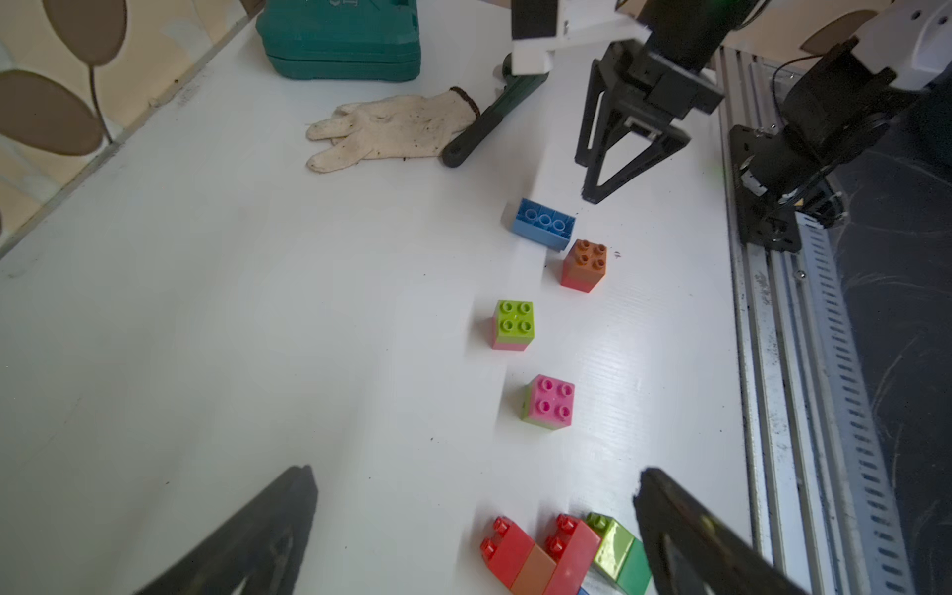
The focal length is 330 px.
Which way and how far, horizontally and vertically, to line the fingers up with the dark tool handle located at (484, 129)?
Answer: 0.013 metres to the right and 0.074 metres up in the gripper's own frame.
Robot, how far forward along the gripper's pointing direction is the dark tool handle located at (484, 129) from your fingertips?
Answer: About 0.399 metres along the axis.
